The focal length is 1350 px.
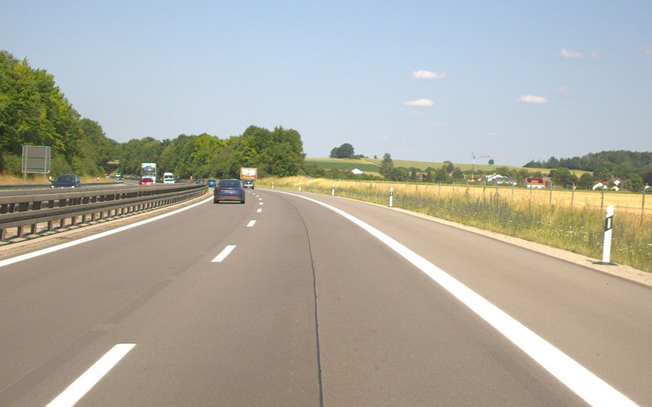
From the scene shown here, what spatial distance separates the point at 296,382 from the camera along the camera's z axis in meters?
10.00

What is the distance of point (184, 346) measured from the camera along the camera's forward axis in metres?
12.0

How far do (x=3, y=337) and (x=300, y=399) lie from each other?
455 cm

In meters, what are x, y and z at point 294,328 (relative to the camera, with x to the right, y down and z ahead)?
(-0.31, 1.23, 13.37)

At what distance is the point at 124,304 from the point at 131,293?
58.9 inches

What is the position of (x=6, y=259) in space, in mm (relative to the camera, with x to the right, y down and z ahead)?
(-5547, 976, 23519)

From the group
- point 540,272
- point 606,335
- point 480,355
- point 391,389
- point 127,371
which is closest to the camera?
point 391,389

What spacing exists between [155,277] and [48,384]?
9740 mm

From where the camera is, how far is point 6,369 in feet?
34.5

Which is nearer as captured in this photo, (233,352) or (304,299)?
(233,352)

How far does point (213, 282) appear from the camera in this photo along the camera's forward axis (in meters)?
18.9

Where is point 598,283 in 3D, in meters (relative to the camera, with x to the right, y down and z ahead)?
(3.90, 1.13, 19.29)

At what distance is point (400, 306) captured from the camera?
51.3 feet

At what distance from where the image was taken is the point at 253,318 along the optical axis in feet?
46.9

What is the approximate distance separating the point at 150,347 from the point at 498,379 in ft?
10.8

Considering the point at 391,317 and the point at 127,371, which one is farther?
the point at 391,317

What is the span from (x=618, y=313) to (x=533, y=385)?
217 inches

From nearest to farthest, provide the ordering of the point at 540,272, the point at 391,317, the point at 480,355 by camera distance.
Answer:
the point at 480,355 < the point at 391,317 < the point at 540,272

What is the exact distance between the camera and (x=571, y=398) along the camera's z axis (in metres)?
9.36

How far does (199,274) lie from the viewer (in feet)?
67.0

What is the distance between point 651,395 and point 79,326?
610 cm

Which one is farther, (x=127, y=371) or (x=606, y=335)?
(x=606, y=335)

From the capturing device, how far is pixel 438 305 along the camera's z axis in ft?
52.0
